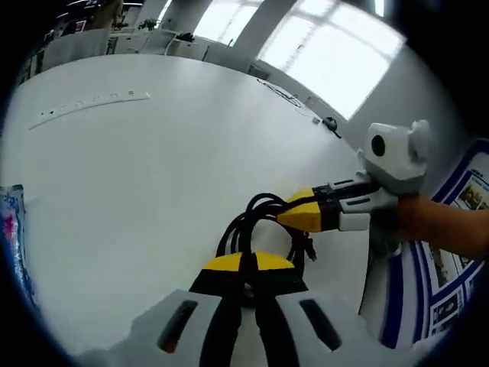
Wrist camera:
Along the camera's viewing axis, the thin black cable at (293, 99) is 126.2 centimeters out.
